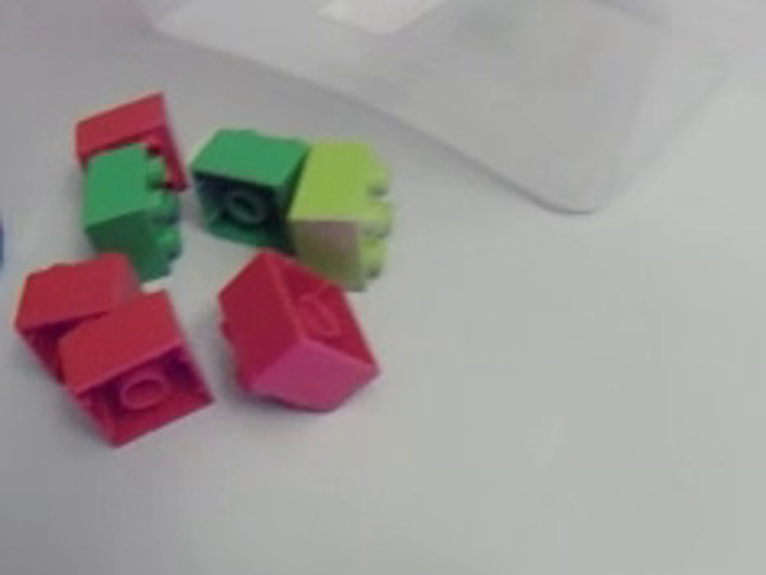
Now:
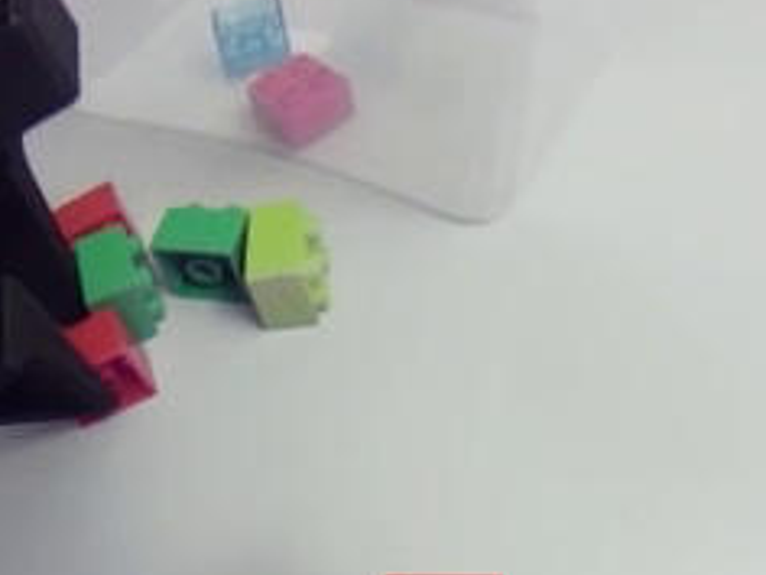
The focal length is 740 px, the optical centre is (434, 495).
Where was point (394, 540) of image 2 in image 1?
[407, 557]
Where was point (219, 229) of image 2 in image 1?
[271, 158]
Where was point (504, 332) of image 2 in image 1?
[582, 339]
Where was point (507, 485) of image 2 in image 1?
[557, 517]
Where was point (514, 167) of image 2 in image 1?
[621, 164]
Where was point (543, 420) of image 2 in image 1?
[612, 448]
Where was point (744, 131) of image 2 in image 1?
out of view
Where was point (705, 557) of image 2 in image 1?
out of view
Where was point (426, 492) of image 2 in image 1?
[458, 506]
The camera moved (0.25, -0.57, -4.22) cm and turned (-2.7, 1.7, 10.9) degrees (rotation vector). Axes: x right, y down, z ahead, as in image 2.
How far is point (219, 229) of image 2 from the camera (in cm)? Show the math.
In image 1: (271, 158)
Lens distortion: too large to triangulate
Depth ≈ 22.8 cm
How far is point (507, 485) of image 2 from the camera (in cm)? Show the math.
In image 1: (557, 517)
Lens distortion: small
With the camera's turn undone = (557, 517) rotated by (2.7, -1.7, -10.9) degrees = (533, 461)
Parallax in x = 533 - 507 = 26 px
Pixels from centre = 533 - 434 = 99 px
Depth = (focal length × move right - pixels from centre × move ahead) / parallax = (740 × 0.25 - 99 × (-4.22)) / 26 = (185 - (-417.78)) / 26 = 602.78 / 26 = 23.2 cm
